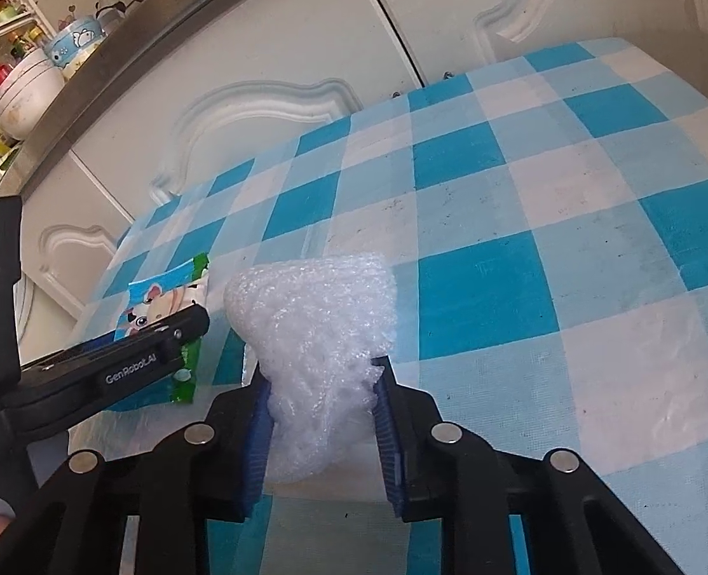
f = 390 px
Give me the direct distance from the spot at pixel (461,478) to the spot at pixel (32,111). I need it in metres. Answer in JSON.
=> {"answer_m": 0.617}
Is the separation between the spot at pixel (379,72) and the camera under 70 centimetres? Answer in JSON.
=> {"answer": true}
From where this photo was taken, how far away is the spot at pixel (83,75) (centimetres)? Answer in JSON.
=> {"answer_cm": 28.7}
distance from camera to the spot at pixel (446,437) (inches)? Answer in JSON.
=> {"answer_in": 3.1}
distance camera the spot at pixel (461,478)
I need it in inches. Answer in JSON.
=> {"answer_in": 2.6}
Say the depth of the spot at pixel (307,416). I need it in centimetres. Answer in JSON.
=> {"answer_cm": 11.2}
